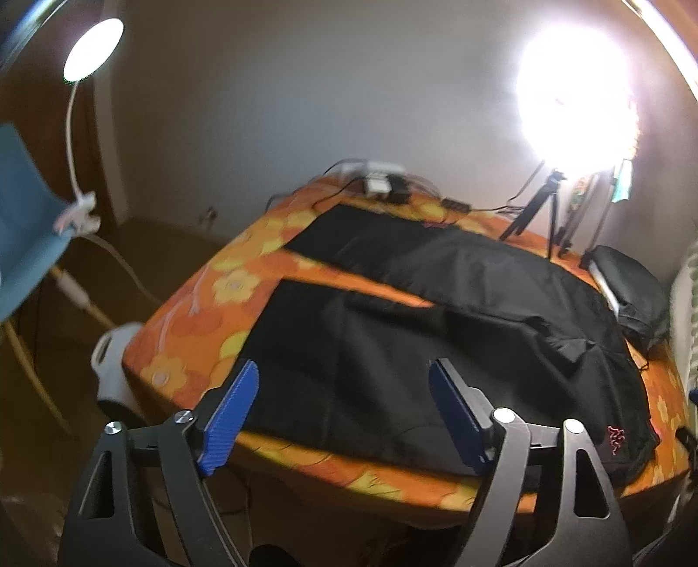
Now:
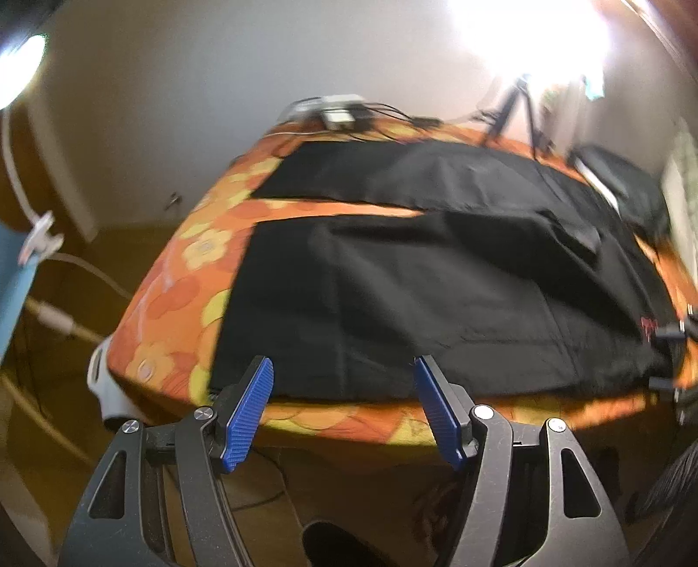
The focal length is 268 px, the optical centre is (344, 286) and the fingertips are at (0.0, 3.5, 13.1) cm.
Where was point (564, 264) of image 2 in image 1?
[538, 373]
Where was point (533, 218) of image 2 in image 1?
[520, 327]
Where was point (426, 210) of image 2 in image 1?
[431, 302]
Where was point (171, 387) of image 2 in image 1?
[181, 399]
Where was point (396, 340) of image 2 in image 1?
[374, 411]
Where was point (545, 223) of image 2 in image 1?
[529, 334]
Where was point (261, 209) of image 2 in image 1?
[289, 264]
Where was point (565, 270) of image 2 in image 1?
[538, 378]
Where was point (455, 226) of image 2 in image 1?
[450, 324]
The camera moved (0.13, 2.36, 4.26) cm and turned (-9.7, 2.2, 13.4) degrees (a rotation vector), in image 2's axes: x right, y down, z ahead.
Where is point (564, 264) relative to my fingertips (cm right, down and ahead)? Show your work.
Same point in image 1: (538, 373)
Lens distortion: too large to triangulate
Estimated depth ≈ 17.9 cm
Right of the camera ≈ 19.8 cm
Down from the camera ≈ -2.0 cm
From the fingertips = (right, down, depth) - fingertips = (19.8, -2.0, 17.9) - (0.0, 3.5, 13.1) = (19.8, -5.5, 4.8) cm
Is that point where the fingertips would close? no
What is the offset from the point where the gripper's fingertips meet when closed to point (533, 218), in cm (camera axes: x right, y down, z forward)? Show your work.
Same point in image 1: (520, 327)
Lens distortion: too large to triangulate
Estimated depth ≈ 19.6 cm
Right of the camera ≈ 17.4 cm
Down from the camera ≈ -6.3 cm
From the fingertips = (right, down, depth) - fingertips = (17.4, -6.3, 19.6) - (0.0, 3.5, 13.1) = (17.4, -9.8, 6.5) cm
Is that point where the fingertips would close? no
